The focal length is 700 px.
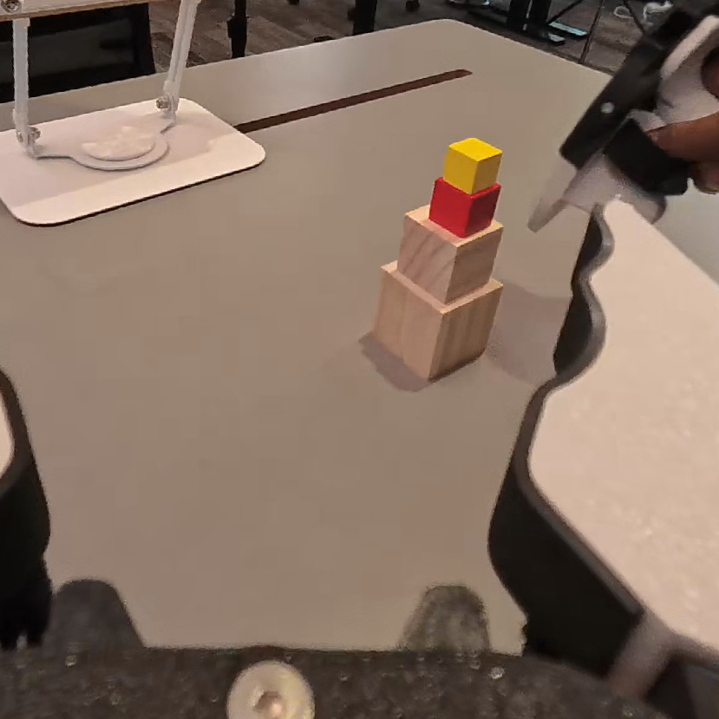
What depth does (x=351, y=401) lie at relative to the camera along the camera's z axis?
15.81 inches

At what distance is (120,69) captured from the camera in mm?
1269

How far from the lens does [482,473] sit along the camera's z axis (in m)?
0.380

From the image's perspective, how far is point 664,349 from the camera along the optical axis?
9.3 cm

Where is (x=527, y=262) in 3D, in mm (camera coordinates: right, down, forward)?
(121, -78, 526)

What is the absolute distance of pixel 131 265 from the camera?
0.462 metres

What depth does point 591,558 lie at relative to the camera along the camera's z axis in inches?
2.81

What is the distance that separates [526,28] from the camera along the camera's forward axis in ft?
11.053

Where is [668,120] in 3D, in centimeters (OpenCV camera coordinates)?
(15.8, -12.7, 36.4)

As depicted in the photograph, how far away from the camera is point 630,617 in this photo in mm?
69

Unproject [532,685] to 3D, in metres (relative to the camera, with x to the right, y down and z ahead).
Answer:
(0.012, 0.023, 0.059)

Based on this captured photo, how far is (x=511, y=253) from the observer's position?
1.747 feet
